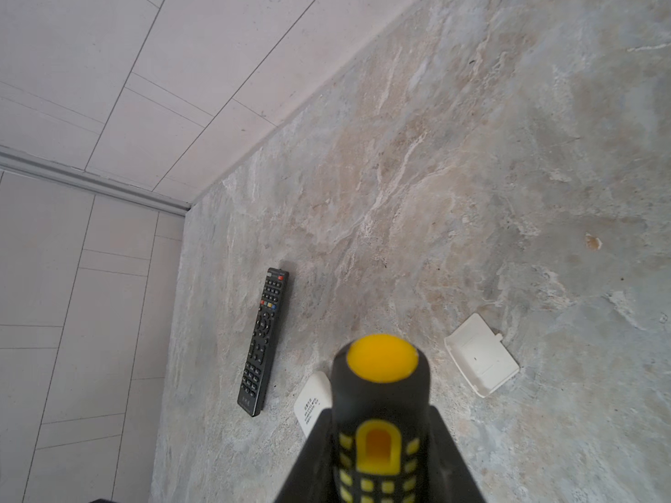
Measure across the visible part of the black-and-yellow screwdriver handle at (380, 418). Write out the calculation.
True span ≈ 2.3 cm
Opposite edges: (332, 418), (427, 418)
Span in pixels = 427 - 332 = 95 px
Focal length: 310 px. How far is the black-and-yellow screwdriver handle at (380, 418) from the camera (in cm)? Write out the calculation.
Depth = focal length * true span / span in pixels = 310 * 2.3 / 95 = 7.5 cm
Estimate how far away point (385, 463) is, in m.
0.072
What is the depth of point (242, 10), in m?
0.388
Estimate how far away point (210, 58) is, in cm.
44.3
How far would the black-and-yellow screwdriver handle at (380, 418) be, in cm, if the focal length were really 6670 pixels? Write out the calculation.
Depth = focal length * true span / span in pixels = 6670 * 2.3 / 95 = 161.5 cm
